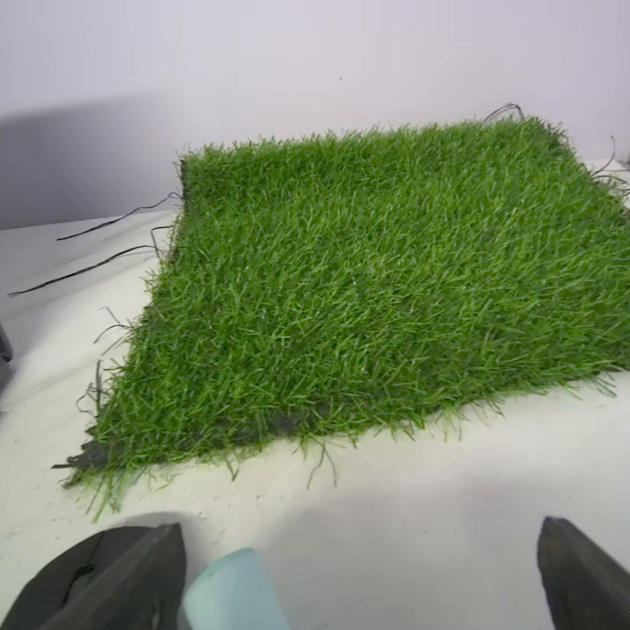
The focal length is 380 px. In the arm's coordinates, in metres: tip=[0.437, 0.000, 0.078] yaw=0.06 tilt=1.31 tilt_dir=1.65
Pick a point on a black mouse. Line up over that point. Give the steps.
Black mouse: pixel (92, 616)
Spot straight below the gripper: (372, 615)
Gap right in the image: about -0.044 m
Gap up in the image: about -0.020 m
Image right, in the arm's axes = (cos(yaw), sin(yaw)) = (cos(0.06), sin(0.06)) = (0.998, 0.060)
Image up, in the arm's axes = (-sin(yaw), cos(yaw)) = (-0.060, 0.998)
Move = gap right * image right + gap up * image up = -0.044 * (0.998, 0.060) + (-0.020) * (-0.060, 0.998) = (-0.043, -0.023) m
Target = tip + move = (0.437, 0.000) + (-0.043, -0.023) = (0.394, -0.023) m
Distance to move = sqrt((-0.043)^2 + (-0.023)^2) = 0.049 m
Lined up before the move (within 0.02 m)? 0.049 >= 0.02, so no
